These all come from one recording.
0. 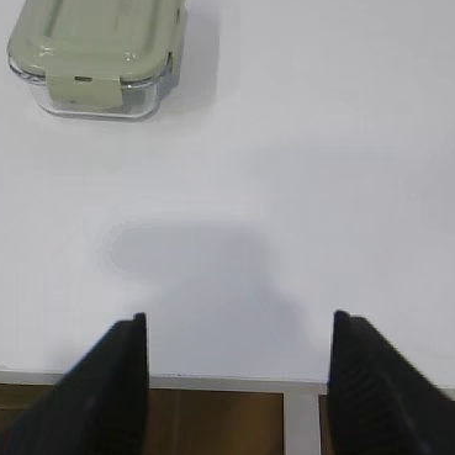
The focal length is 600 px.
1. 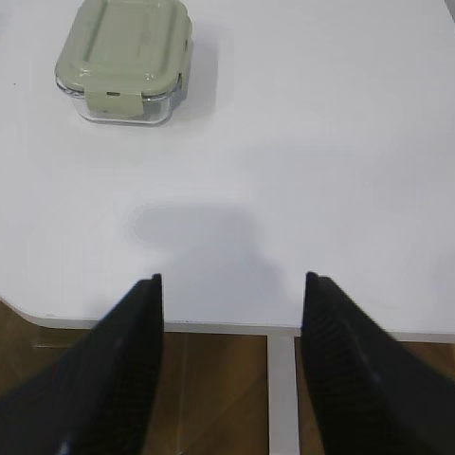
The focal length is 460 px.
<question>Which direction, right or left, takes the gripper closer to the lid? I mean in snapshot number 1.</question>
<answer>Left.</answer>
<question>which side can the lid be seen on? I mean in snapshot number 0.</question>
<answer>Left.</answer>
